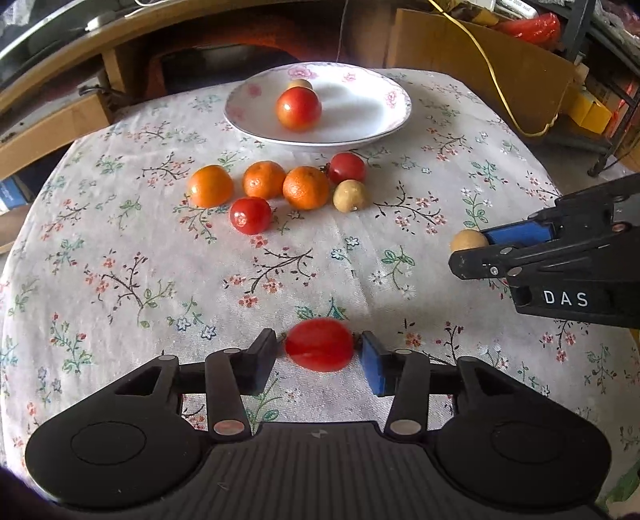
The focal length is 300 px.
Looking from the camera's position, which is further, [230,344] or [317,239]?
[317,239]

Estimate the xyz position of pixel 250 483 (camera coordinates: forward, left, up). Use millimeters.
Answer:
(44, 13, -40)

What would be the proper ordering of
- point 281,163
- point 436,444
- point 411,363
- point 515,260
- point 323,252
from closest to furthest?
point 436,444 < point 411,363 < point 515,260 < point 323,252 < point 281,163

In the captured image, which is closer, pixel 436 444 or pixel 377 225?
pixel 436 444

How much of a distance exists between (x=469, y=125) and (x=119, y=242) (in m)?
0.368

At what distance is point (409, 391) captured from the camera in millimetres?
76

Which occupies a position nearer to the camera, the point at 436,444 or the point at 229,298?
the point at 436,444

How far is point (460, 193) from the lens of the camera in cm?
22.9

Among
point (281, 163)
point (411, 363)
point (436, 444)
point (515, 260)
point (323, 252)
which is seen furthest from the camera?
point (281, 163)

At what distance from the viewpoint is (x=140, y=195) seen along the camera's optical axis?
22.2 cm

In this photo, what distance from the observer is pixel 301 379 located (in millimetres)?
156

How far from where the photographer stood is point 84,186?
231 millimetres

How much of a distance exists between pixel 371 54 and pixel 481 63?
192mm

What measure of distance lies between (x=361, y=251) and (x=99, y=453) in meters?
0.184

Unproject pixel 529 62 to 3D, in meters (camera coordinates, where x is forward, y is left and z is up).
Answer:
(0.336, -0.378, 0.375)

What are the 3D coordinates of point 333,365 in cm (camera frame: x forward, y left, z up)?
(13.6, -0.6, -4.5)

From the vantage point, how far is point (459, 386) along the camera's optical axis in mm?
81

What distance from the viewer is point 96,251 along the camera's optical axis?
191 mm

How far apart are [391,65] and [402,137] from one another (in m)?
0.201

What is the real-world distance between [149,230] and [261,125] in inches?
5.66

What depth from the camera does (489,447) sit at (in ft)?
0.162

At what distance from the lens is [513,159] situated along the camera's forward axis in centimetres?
25.0
